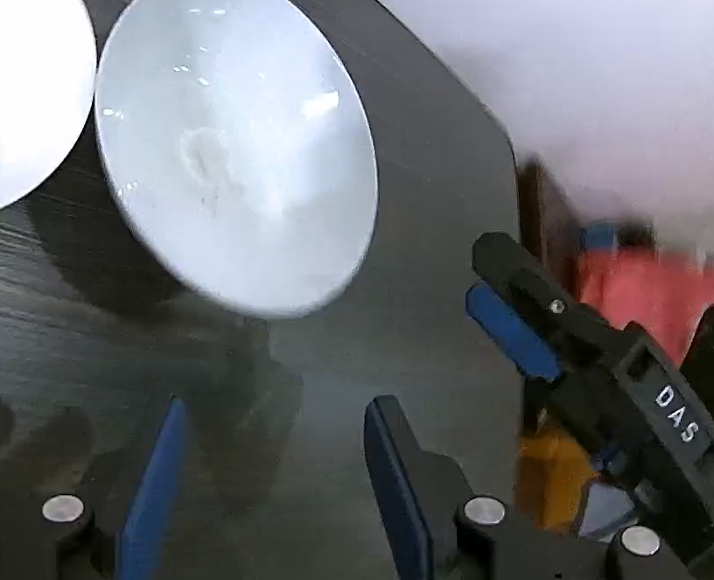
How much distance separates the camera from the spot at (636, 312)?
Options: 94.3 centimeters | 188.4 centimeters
94.3 centimeters
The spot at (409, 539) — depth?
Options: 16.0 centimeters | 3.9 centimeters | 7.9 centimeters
7.9 centimeters
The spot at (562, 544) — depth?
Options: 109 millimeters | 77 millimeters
77 millimeters
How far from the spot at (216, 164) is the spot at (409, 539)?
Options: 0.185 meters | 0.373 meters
0.185 meters
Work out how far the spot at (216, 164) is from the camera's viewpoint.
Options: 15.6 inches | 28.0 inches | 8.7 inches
8.7 inches
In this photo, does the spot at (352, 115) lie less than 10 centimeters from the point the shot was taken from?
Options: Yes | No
No
